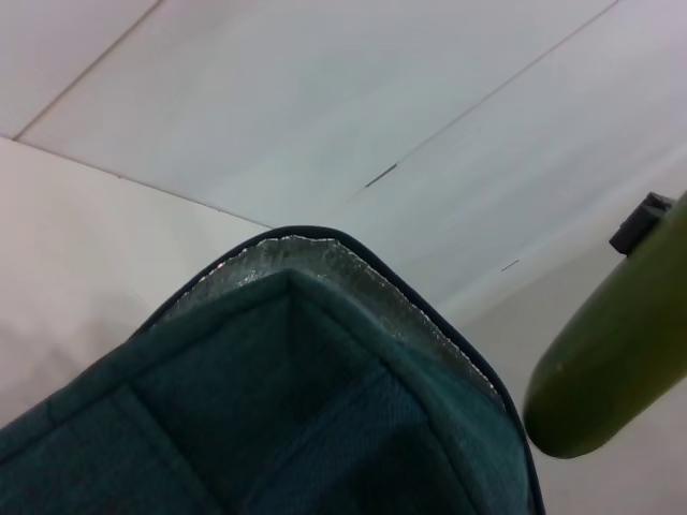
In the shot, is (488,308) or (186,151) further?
(488,308)

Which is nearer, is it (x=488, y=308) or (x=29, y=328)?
(x=29, y=328)

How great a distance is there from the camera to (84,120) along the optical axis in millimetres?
448

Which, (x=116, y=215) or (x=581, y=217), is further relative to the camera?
(x=581, y=217)

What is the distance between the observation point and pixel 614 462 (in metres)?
1.54

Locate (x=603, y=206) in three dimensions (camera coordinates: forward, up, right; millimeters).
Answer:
(1279, 105, 517)

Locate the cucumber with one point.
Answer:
(612, 354)

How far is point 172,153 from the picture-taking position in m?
0.52

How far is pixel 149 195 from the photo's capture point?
543mm

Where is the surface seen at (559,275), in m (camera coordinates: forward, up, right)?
(1.596, -0.036, 0.540)

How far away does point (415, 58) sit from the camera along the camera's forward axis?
55.9cm

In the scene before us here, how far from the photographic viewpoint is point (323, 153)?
2.060 feet

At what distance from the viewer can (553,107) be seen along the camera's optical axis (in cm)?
77.3

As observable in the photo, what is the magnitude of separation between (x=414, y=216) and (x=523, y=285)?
0.80m

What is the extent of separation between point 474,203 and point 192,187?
0.49 meters

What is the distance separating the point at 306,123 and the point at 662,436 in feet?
4.33

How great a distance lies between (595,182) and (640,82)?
1.014 feet

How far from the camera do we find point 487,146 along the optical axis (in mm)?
787
